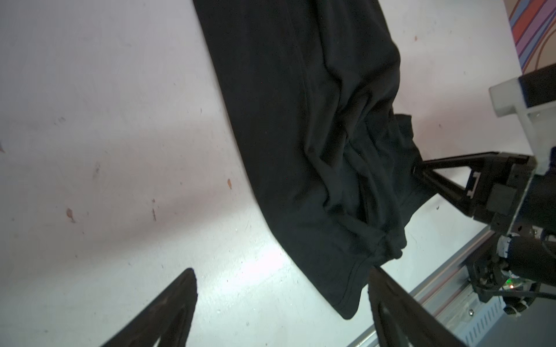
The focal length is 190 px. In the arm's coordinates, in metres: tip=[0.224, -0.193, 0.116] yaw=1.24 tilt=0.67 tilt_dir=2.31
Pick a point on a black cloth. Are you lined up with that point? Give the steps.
Black cloth: at (305, 58)
Where the gripper would land, going straight down: (239, 237)
Gap right in the picture ~ 0.074 m
Gap up in the picture ~ 0.189 m
Picture right, in the arm's axes = (cos(yaw), sin(yaw)) = (cos(1.24), sin(1.24)) = (0.325, 0.946)
Picture up, in the arm's axes = (-sin(yaw), cos(yaw)) = (-0.946, 0.325)
Move = gap right * picture right + gap up * picture up = 0.074 * (0.325, 0.946) + 0.189 * (-0.946, 0.325) = (-0.155, 0.131) m
Target = tip + move = (0.224, -0.193) + (-0.155, 0.131) = (0.069, -0.062) m
Distance to move = sqrt((-0.155)**2 + 0.131**2) = 0.203 m
Lined up (within 0.02 m)? 0.203 >= 0.02, so no
